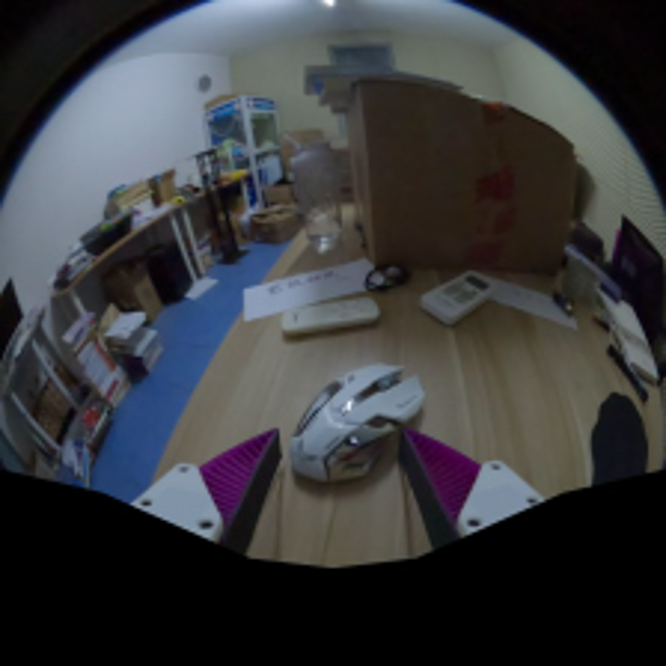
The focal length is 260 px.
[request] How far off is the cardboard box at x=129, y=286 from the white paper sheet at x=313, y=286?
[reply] Estimated: 185.9 cm.
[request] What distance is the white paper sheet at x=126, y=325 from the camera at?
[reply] The white paper sheet at x=126, y=325 sits about 116.6 cm away.
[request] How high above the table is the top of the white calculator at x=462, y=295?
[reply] Its top is 1.8 cm up.
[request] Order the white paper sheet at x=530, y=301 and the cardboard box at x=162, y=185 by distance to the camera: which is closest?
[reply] The white paper sheet is the nearer one.
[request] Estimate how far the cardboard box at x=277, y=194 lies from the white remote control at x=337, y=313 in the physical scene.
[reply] Looks like 307.0 cm.
